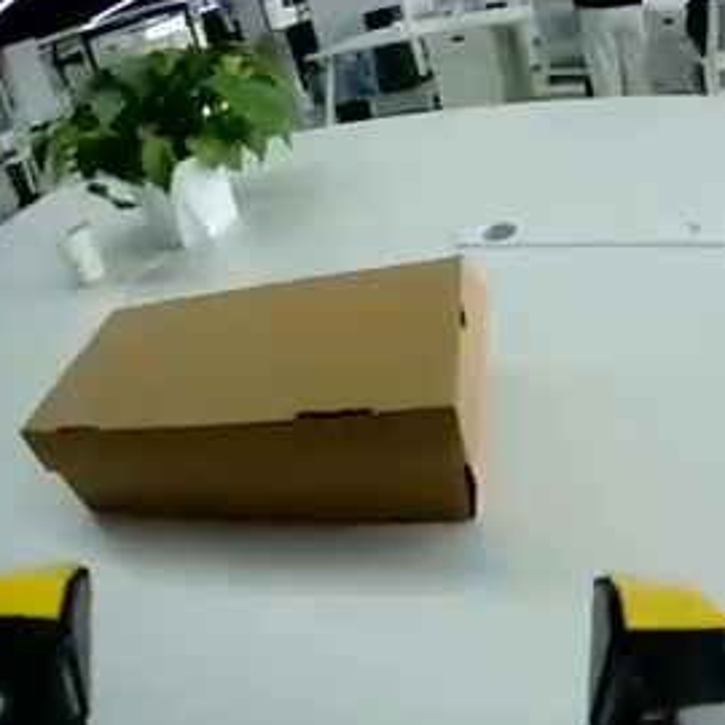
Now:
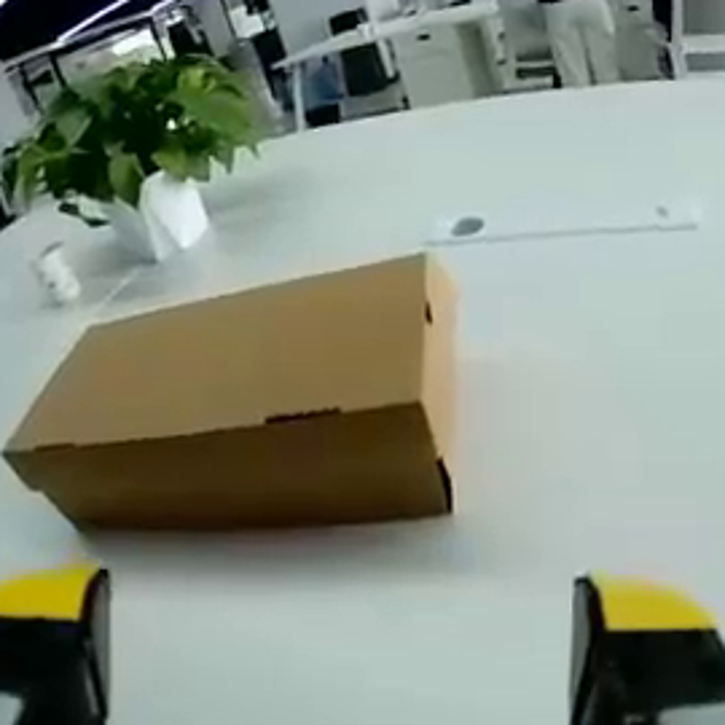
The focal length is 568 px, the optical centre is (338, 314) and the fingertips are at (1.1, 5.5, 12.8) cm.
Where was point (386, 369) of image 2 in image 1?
[419, 372]
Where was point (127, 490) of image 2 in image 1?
[147, 477]
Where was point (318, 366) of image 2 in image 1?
[349, 365]
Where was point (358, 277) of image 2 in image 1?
[391, 277]
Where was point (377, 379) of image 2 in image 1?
[409, 382]
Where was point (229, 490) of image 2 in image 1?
[252, 483]
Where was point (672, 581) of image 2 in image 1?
[692, 582]
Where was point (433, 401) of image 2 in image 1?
[465, 406]
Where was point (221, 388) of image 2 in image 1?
[248, 380]
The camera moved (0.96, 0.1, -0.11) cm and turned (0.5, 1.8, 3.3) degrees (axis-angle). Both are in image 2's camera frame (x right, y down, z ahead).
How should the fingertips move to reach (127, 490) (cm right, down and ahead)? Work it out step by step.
In image 1: (147, 477)
Lens distortion: too large to triangulate
Depth by eye ≈ 33.8 cm
Right of the camera ≈ -13.7 cm
Down from the camera ≈ 11.4 cm
Offset = (right, down, depth) − fingertips = (-13.7, 11.4, 33.8) − (1.1, 5.5, 12.8) = (-14.8, 5.9, 21.0) cm
Between the fingers? no
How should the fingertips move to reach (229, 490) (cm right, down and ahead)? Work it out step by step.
In image 1: (252, 483)
Lens distortion: too large to triangulate
Depth by eye ≈ 32.1 cm
Right of the camera ≈ -6.4 cm
Down from the camera ≈ 10.4 cm
Offset = (right, down, depth) − fingertips = (-6.4, 10.4, 32.1) − (1.1, 5.5, 12.8) = (-7.5, 4.9, 19.3) cm
Between the fingers? no
